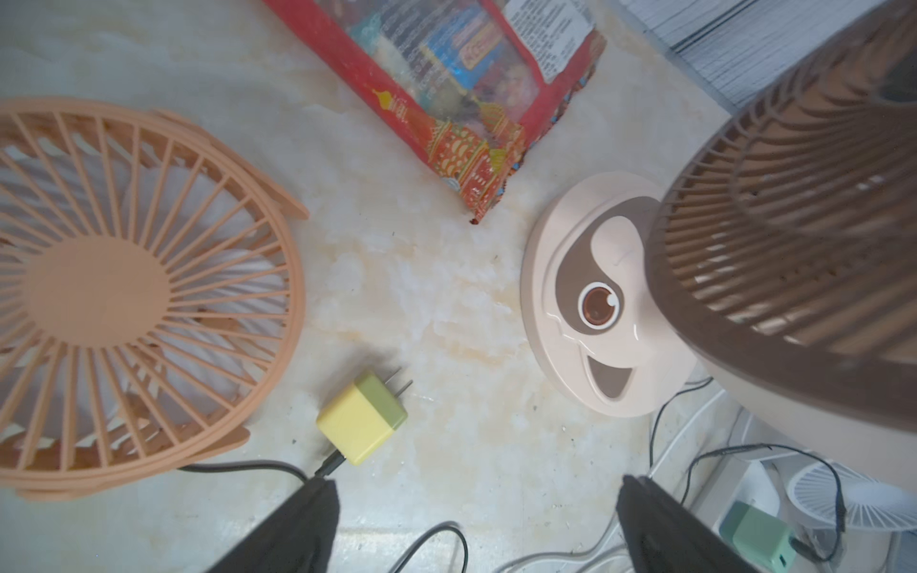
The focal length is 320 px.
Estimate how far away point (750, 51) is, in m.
0.34
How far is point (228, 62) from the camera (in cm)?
19.8
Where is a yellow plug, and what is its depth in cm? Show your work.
Position in the image: (362, 421)
Edges: (339, 392), (384, 441)
Apparent size = sqrt((384 - 339)**2 + (441 - 392)**2) = 67 px
Actual size ~ 4.0 cm
Distance = focal length * actual size / apparent size = 320 * 4.0 / 67 = 19.1 cm
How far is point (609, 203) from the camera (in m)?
0.28
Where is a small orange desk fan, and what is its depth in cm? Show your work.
Position in the image: (99, 297)
Edges: (154, 112), (154, 473)
Apparent size = 473 - 112 = 361 px
Actual size ~ 15.1 cm
Distance = focal length * actual size / apparent size = 320 * 15.1 / 361 = 13.4 cm
